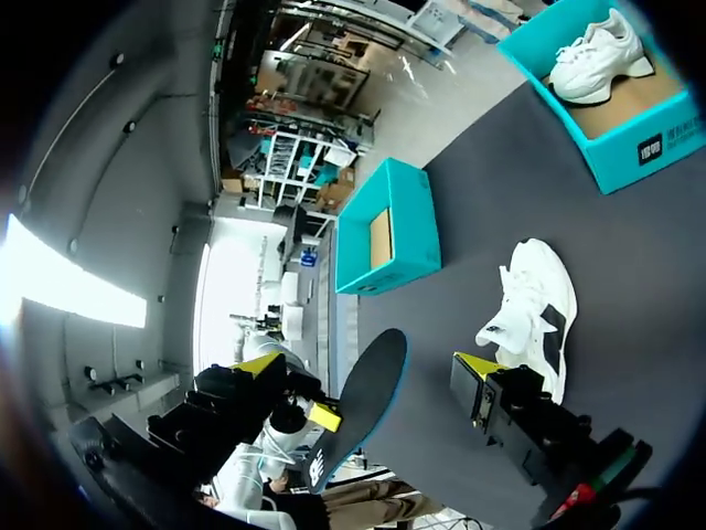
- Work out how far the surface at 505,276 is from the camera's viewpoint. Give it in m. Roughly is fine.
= 0.30
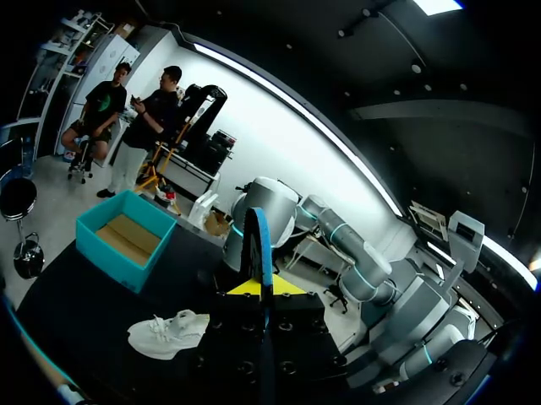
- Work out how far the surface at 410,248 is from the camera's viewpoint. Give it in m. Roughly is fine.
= 3.95
